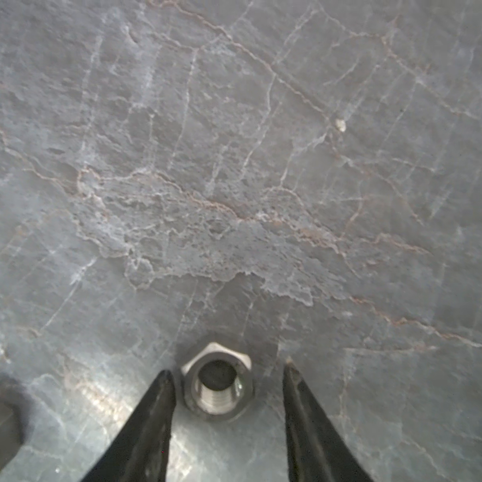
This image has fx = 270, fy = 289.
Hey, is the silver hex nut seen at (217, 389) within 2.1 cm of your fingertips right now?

Yes

